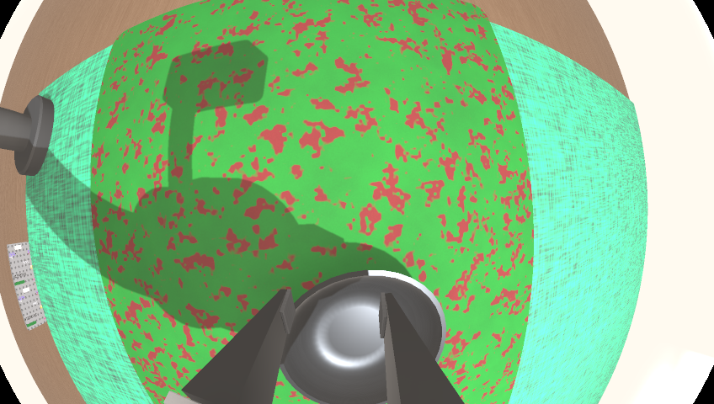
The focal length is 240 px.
Please report the distance between the lens and the bowl seen at (349, 336). Tell me briefly.
Roughly 144 millimeters.

Measure how far the point at (335, 102) and the point at (371, 347) are from each other. Tell me briefly.
Somewhere around 165 millimeters.

How much further from the camera does the point at (460, 283) appear to be than the point at (206, 289)? Tell me briefly.
The gap is 30 millimeters.

Where along the depth axis is the point at (371, 347), counting from the camera? Tell me briefly.
It's 147 millimeters away.

How far is the bowl seen at (349, 336) located from the point at (460, 283)? Tell me briefly.
It comes to 89 millimeters.

The point at (211, 121) to the point at (206, 289), how far? Tell me briefly.
Around 110 millimeters.

